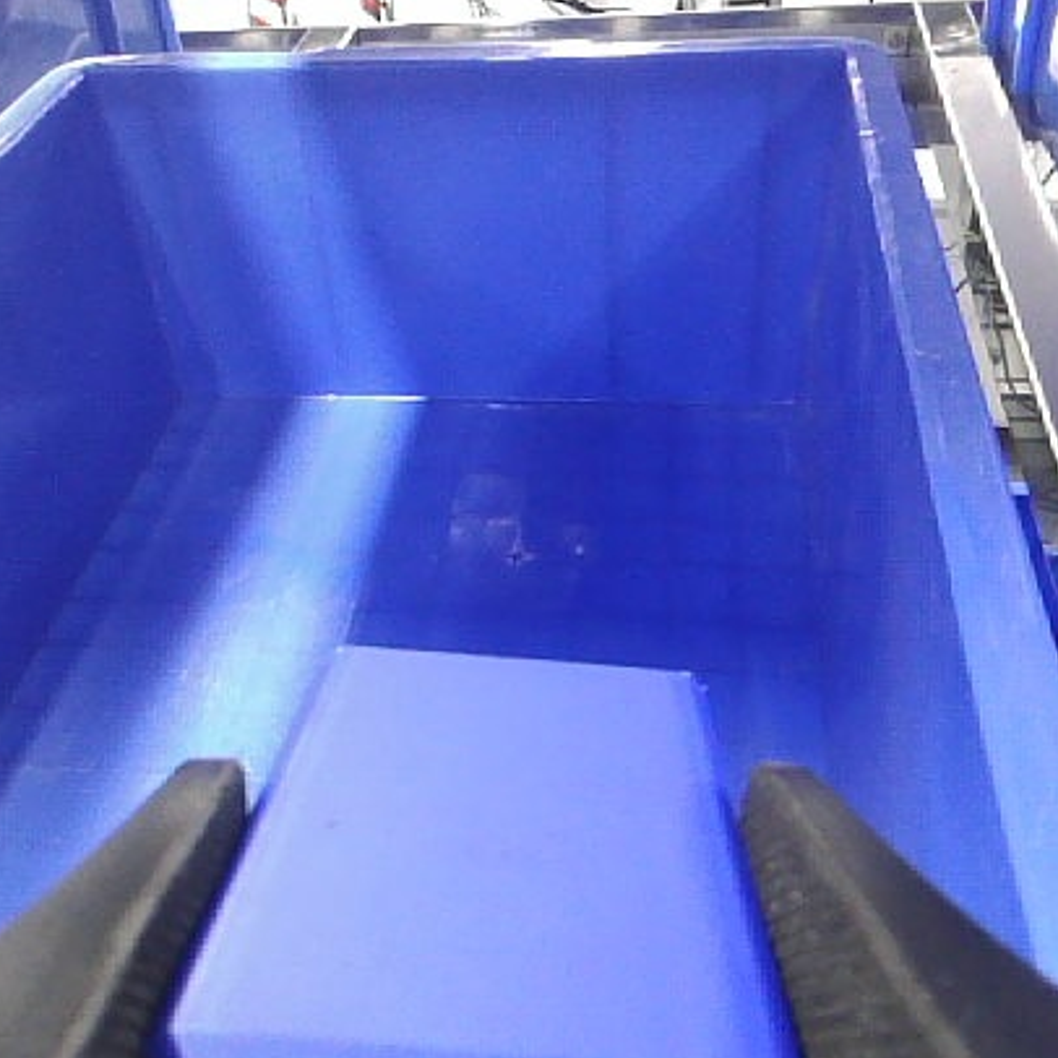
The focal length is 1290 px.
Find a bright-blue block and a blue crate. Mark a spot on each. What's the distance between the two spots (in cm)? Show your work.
Bright-blue block: at (480, 981), depth ~ 8.7 cm
Blue crate: at (207, 394), depth ~ 66.6 cm
Offset across the image ~ 18.1 cm
Depth offset = 66.6 - 8.7 = 57.9 cm
Straight-line distance = sqrt(offset across the image**2 + depth offset**2) = sqrt(18.1**2 + 57.9**2) = 60.7 cm
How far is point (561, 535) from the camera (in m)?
0.564
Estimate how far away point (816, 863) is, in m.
0.099
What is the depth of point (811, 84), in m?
0.532
